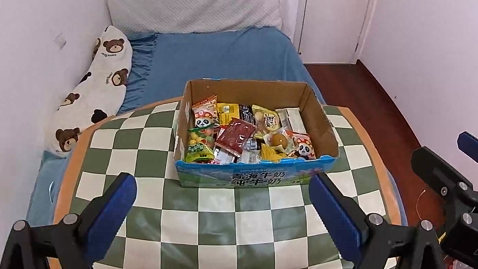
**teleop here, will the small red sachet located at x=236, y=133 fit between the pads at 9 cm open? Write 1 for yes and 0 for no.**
1

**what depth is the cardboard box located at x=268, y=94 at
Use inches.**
Estimated at 22.2 in.

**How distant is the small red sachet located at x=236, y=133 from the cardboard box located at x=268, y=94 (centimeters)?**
Straight line: 15.9 cm.

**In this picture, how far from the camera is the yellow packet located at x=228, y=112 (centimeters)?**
54.0 cm or so.

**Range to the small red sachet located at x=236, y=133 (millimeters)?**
The small red sachet located at x=236, y=133 sits about 477 mm away.

